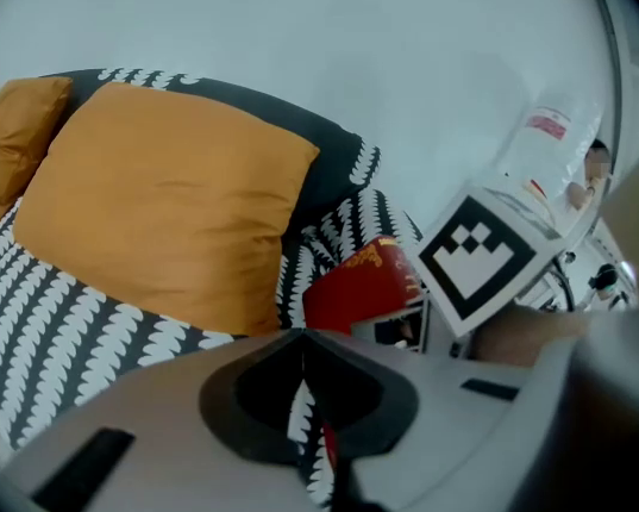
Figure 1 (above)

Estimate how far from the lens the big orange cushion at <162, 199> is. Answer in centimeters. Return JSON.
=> {"value_cm": 15.6}
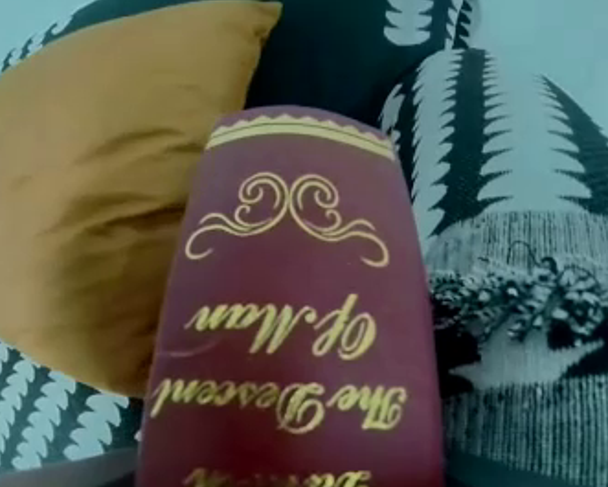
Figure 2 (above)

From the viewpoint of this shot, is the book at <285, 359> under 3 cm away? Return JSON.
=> {"value": false}
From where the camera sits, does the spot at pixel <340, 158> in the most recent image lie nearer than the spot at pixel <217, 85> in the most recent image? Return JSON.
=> {"value": true}
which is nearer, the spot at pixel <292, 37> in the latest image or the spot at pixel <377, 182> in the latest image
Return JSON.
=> {"value": "spot at pixel <377, 182> in the latest image"}
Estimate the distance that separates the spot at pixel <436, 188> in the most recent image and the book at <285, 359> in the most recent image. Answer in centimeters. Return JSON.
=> {"value_cm": 11.7}
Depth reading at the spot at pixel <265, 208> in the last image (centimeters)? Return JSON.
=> {"value_cm": 7.0}
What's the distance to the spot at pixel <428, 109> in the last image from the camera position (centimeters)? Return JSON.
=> {"value_cm": 18.8}
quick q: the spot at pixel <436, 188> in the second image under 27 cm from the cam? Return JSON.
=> {"value": true}
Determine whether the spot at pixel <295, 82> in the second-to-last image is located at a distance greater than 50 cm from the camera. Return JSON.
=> {"value": false}
